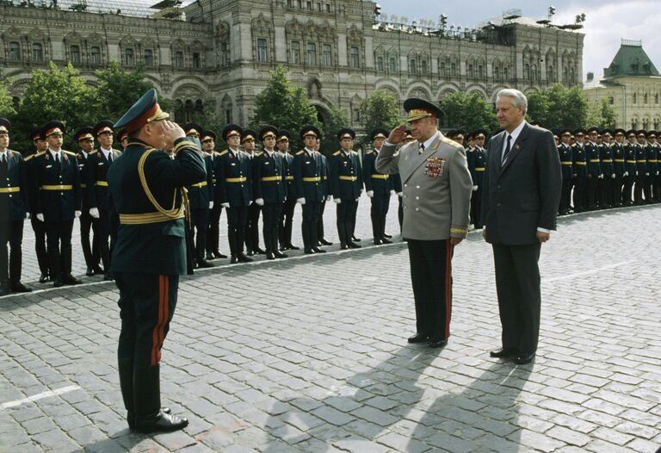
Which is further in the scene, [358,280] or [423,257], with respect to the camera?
[358,280]

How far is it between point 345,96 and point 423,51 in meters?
12.8

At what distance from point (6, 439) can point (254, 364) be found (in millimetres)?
1927

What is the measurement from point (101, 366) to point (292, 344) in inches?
64.3

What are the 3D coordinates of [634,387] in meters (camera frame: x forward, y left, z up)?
(4.60, -2.12, -1.12)

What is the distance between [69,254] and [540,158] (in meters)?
7.08

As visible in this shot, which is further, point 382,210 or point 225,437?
point 382,210

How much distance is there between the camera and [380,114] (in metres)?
55.4

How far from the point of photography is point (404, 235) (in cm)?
606

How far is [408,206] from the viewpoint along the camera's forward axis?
6.02 metres

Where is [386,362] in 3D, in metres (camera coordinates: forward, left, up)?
(5.38, -0.46, -1.11)

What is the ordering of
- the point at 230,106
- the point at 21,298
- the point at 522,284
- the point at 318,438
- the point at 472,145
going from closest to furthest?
the point at 318,438 < the point at 522,284 < the point at 21,298 < the point at 472,145 < the point at 230,106

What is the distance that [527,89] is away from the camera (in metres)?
74.6

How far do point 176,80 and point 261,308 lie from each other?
1965 inches

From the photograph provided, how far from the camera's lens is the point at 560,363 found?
5168 mm

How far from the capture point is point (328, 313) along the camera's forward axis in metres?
7.08

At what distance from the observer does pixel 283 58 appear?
55.5 meters

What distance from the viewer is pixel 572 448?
3695 millimetres

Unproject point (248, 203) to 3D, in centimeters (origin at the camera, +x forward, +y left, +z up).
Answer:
(1149, 143, 40)

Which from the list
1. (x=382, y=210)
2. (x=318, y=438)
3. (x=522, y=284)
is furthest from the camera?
(x=382, y=210)

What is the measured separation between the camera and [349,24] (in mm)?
59688

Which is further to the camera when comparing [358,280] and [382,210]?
[382,210]

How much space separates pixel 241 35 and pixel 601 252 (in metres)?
46.8
